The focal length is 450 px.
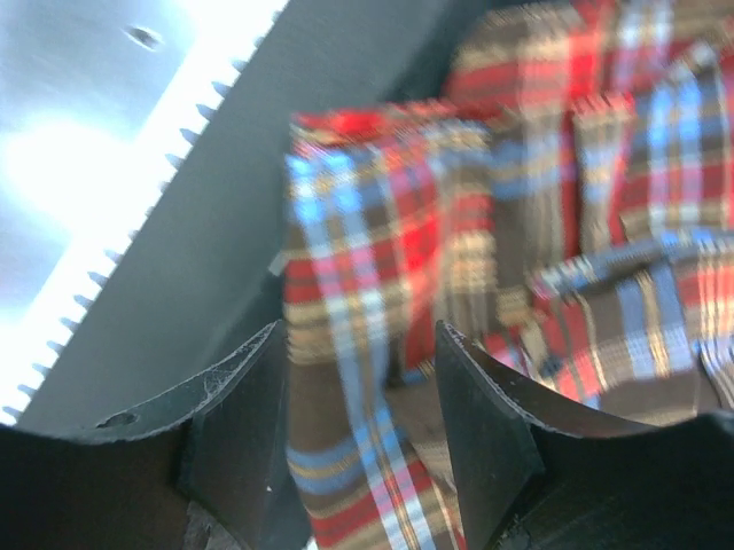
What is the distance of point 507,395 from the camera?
0.087m

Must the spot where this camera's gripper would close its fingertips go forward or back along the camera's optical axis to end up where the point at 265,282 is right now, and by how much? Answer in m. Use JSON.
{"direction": "forward", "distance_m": 0.033}

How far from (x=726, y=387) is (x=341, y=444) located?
201 millimetres

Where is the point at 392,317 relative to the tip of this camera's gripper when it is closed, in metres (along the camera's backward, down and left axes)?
(-0.027, -0.004, -0.013)

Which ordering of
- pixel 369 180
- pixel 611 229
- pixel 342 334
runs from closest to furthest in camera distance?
pixel 369 180 → pixel 342 334 → pixel 611 229

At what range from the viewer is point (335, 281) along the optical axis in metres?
0.164

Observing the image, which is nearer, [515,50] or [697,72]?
[515,50]

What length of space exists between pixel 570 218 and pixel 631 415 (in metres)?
0.097

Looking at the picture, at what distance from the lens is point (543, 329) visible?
190 mm

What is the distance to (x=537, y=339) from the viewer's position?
0.191 metres

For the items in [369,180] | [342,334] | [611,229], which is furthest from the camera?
[611,229]

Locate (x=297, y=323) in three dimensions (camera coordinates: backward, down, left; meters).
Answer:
(-0.169, 0.018, 0.025)

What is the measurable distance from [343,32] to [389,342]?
0.395 ft

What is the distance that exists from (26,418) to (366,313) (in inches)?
5.60

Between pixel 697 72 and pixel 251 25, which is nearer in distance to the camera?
pixel 251 25

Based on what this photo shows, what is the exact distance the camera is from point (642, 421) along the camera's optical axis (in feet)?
0.677

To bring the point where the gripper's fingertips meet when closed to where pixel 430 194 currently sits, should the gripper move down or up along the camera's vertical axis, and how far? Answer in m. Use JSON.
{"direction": "up", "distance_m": 0.050}

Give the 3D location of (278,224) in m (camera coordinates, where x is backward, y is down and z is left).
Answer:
(-0.177, -0.021, 0.034)

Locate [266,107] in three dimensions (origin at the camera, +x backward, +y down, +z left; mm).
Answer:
(-168, -64, 37)

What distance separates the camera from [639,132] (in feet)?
0.617

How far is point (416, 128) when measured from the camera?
154 millimetres

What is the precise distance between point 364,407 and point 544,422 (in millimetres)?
126

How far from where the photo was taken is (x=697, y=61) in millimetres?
183

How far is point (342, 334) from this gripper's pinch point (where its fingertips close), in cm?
2.5

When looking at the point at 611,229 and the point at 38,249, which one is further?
the point at 611,229

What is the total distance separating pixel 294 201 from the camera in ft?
0.495

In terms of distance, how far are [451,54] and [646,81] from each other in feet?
0.270
